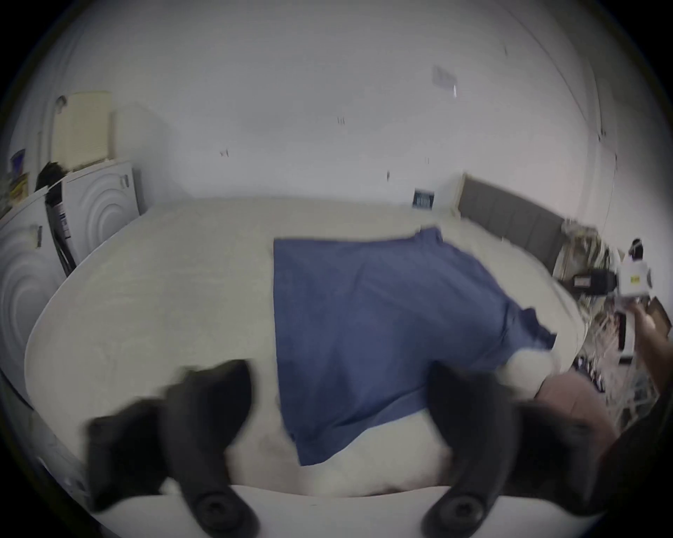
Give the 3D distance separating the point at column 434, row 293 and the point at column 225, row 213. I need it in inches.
Approximately 29.5 in.
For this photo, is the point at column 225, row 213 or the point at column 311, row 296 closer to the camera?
The point at column 311, row 296.
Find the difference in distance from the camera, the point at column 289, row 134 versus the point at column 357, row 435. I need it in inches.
I'd say 29.0 in.
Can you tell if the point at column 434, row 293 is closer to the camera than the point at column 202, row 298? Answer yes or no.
No
